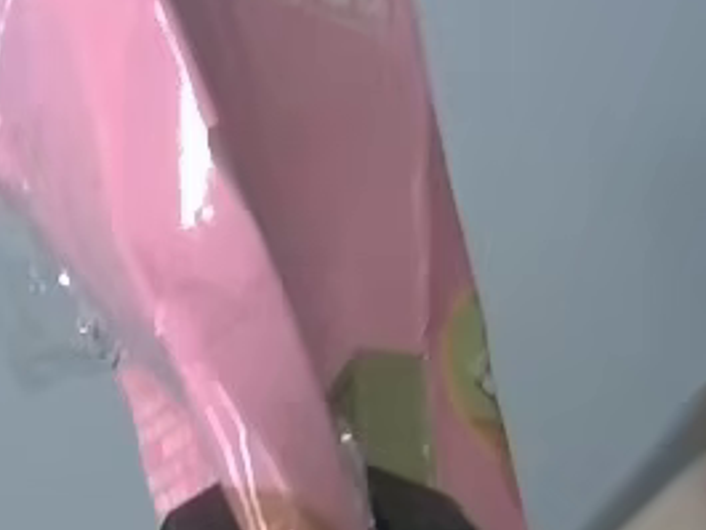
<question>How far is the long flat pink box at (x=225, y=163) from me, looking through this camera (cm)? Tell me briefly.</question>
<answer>8.0 cm or so.</answer>
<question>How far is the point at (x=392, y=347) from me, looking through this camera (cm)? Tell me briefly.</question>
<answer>9.9 cm or so.</answer>
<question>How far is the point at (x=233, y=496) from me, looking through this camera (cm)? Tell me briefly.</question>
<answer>6.9 cm or so.</answer>
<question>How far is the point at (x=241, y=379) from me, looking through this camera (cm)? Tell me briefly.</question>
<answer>7.2 cm or so.</answer>
